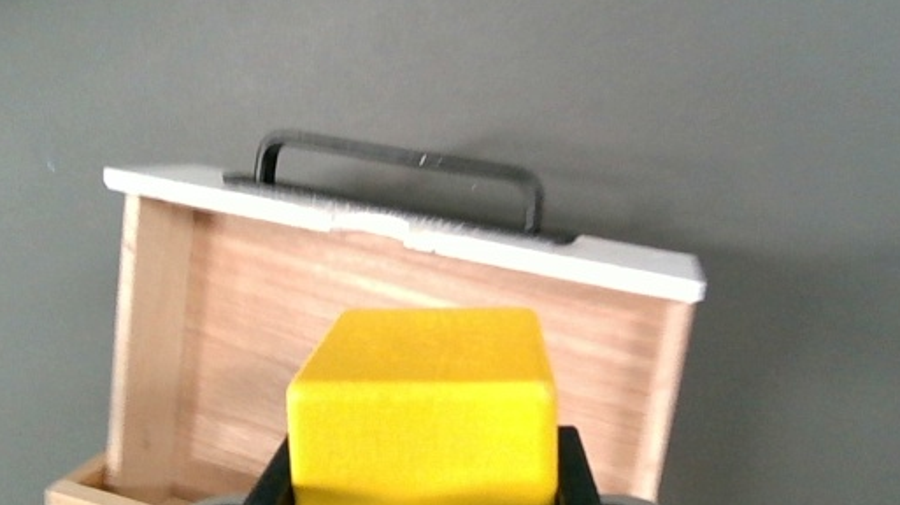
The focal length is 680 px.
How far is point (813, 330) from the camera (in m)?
0.450
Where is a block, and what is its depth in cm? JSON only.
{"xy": [421, 456], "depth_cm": 12.4}
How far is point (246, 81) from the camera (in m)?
0.515
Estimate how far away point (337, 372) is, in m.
0.130
